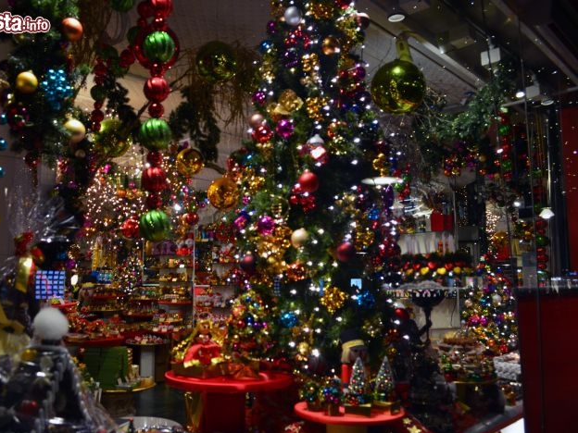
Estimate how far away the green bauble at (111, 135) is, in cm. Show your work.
Edges: (113, 117), (113, 157)
Actual span ≈ 21.7 cm
Span in the image = 157 - 117 = 40 px
Focal length ≈ 510 px
Distance = focal length * actual span / span in the image = 510 * 21.7 / 40 = 276.7 cm
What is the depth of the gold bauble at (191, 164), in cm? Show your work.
Edges: (189, 147), (189, 177)
Actual span ≈ 20.3 cm
Span in the image = 177 - 147 = 30 px
Distance = focal length * actual span / span in the image = 510 * 20.3 / 30 = 345.1 cm
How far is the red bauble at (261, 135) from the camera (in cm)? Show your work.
Edges: (251, 133), (272, 133)
Actual span ≈ 14.8 cm
Span in the image = 272 - 251 = 21 px
Distance = focal length * actual span / span in the image = 510 * 14.8 / 21 = 359.4 cm
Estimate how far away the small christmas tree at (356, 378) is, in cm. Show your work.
Edges: (359, 357), (356, 405)
Actual span ≈ 25.6 cm
Span in the image = sqrt((359 - 356)^2 + (405 - 357)^2) = 48 px
Distance = focal length * actual span / span in the image = 510 * 25.6 / 48 = 272.0 cm
